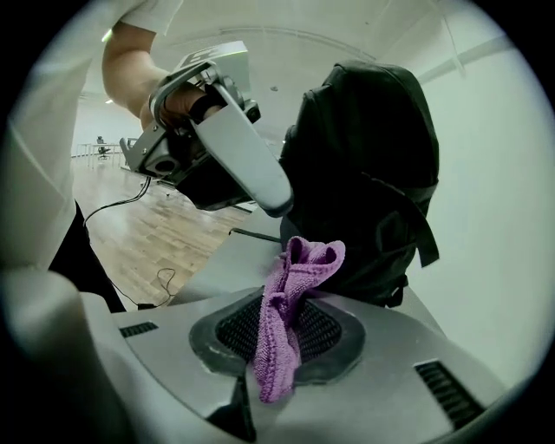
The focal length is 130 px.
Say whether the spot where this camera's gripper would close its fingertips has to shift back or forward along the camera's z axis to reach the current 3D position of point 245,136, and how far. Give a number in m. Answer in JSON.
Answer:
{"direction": "back", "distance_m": 0.033}

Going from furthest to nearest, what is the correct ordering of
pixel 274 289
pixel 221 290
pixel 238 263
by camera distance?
pixel 238 263
pixel 221 290
pixel 274 289

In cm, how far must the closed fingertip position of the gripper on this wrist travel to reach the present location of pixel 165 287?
119.3

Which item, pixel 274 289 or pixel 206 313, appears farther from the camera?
pixel 274 289

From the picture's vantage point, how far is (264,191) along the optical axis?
0.273ft

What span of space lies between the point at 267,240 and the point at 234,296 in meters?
0.375

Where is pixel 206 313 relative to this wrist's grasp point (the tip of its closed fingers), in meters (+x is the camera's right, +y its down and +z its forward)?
(-0.036, 0.000, -0.044)

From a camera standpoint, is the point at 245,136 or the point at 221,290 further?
the point at 221,290

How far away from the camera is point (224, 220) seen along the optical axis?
1986mm

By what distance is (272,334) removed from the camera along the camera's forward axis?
0.080 metres

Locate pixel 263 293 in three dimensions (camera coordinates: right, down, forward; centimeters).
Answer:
(-1.3, 5.4, 9.4)

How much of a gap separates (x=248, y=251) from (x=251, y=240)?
0.060m

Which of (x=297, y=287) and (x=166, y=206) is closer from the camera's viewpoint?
(x=297, y=287)

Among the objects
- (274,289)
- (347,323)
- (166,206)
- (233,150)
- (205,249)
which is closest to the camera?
(347,323)

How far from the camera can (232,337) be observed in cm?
6.2

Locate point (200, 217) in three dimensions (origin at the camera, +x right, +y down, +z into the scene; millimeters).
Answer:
(-1228, -102, 1838)

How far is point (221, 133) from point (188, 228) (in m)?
1.838

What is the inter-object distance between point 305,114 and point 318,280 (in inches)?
7.22

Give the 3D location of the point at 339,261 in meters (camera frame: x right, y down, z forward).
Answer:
(0.043, 0.028, 0.090)

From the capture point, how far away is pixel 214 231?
1671mm

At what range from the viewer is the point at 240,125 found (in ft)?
0.232

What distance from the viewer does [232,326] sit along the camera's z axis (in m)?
0.064

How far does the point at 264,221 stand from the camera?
592 mm

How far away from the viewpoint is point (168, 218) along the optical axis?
4.876 feet

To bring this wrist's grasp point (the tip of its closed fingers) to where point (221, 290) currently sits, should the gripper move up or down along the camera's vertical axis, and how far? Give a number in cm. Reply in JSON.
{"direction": "down", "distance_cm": 8.3}

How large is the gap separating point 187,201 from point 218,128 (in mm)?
2643
